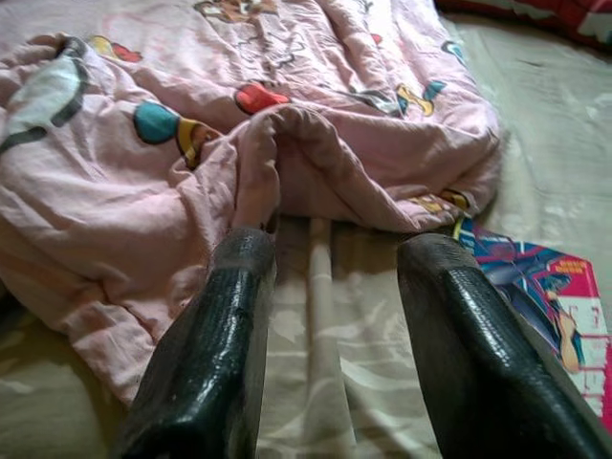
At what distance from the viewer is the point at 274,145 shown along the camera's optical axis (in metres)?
0.331

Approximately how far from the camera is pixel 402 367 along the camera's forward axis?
0.320 metres

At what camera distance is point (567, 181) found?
0.547 m

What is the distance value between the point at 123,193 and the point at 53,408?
0.169 metres

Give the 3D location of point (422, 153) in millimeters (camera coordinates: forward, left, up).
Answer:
(444, -137, 88)

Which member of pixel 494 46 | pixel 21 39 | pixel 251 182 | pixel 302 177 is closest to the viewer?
pixel 251 182

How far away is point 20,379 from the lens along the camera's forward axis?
0.912 feet

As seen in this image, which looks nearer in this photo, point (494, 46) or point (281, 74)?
point (281, 74)

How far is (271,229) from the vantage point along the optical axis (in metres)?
0.341

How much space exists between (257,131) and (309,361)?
0.196 meters

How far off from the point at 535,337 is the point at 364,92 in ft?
1.801

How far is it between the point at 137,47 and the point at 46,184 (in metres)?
0.408

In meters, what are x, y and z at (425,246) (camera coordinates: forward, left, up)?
(0.091, -0.029, -0.004)

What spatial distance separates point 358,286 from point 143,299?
0.191m

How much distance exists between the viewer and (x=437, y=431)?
0.255ft

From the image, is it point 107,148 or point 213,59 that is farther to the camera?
point 213,59

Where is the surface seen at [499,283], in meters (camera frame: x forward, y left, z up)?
(0.385, -0.198, -0.055)

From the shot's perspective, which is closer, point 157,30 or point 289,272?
point 289,272

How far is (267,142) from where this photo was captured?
1.075 feet

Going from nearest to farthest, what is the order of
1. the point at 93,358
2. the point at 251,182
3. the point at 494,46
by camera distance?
the point at 93,358, the point at 251,182, the point at 494,46

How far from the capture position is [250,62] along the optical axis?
0.626 meters

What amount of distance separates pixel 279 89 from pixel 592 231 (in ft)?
1.413

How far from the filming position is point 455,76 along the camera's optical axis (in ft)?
2.085
